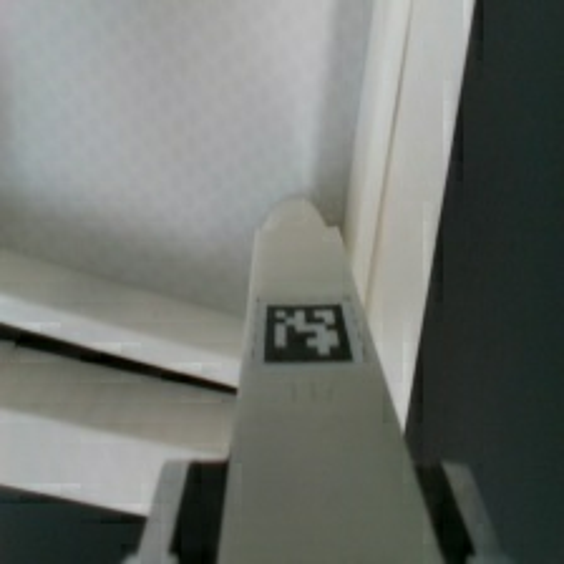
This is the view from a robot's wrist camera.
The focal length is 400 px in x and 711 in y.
> camera to point (394, 81) longer than camera to point (33, 149)?
A) No B) Yes
A
> dist point (411, 190) to point (545, 23)?
A) 15 cm B) 7 cm
B
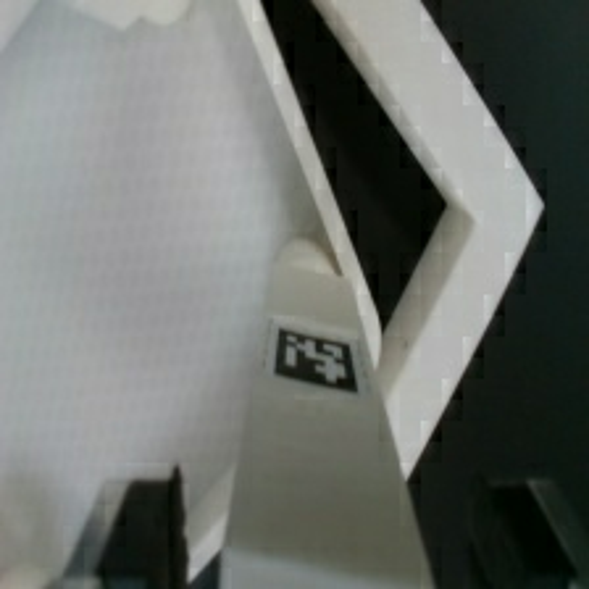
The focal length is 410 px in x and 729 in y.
> camera to point (332, 469) longer than camera to point (11, 461)?
A) Yes B) No
B
> dist point (11, 461) to point (151, 424)?
A) 3 cm B) 13 cm C) 7 cm
C
